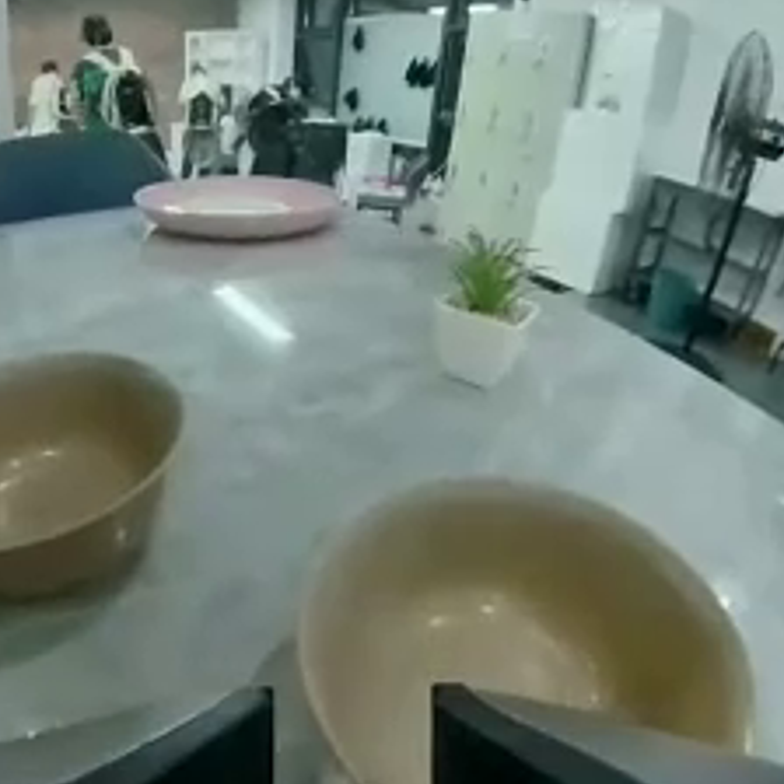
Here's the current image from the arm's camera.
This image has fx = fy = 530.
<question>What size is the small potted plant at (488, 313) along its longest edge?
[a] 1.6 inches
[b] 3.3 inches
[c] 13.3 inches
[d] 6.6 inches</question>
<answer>b</answer>
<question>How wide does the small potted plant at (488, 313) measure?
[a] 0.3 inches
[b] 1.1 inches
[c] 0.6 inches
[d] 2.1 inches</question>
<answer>d</answer>
